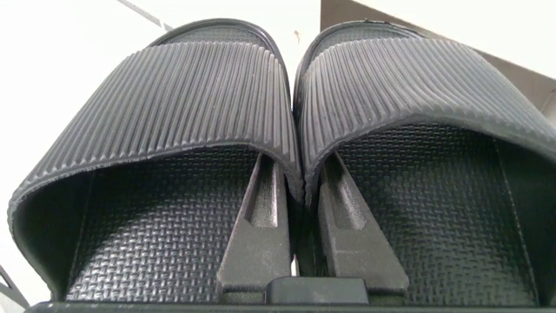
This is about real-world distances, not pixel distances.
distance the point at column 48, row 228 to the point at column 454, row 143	15.0 centimetres
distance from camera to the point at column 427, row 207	10.9 centimetres
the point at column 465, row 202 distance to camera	10.9 centimetres
